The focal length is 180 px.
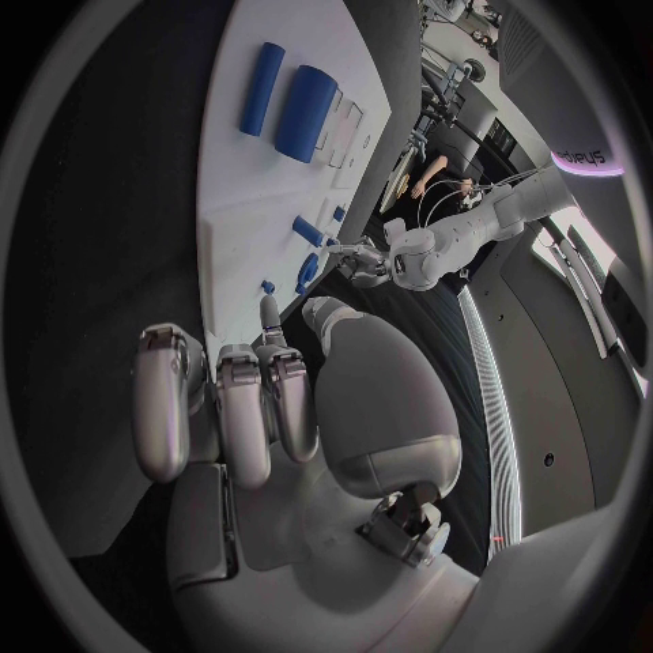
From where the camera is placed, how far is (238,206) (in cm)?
12.9

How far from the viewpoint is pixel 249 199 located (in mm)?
138

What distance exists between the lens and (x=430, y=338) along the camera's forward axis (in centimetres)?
138.3

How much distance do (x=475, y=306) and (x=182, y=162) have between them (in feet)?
10.127

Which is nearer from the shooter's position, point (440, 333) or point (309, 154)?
point (309, 154)

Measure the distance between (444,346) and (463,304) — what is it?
156.2 cm

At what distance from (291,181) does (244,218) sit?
0.078 m

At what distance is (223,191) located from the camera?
11.0cm

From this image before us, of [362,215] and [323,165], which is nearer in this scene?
[323,165]

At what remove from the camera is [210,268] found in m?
0.125

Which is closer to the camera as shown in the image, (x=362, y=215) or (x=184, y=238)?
(x=184, y=238)

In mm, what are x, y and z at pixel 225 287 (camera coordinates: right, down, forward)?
(-88, -28, 152)

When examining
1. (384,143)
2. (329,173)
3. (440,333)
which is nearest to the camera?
(329,173)

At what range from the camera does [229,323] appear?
7.40 inches

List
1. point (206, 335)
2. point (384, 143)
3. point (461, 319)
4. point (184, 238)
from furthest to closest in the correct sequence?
point (461, 319)
point (384, 143)
point (206, 335)
point (184, 238)

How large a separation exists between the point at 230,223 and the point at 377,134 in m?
0.338

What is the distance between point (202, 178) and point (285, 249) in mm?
139

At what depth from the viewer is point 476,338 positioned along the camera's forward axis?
71.76 inches

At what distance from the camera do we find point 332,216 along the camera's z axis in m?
0.330

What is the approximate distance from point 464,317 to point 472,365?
0.908 metres

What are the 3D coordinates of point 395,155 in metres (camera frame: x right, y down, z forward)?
(0.270, -0.500, 0.528)

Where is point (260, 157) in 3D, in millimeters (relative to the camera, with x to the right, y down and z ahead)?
(-49, -109, 119)

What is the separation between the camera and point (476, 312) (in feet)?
6.681
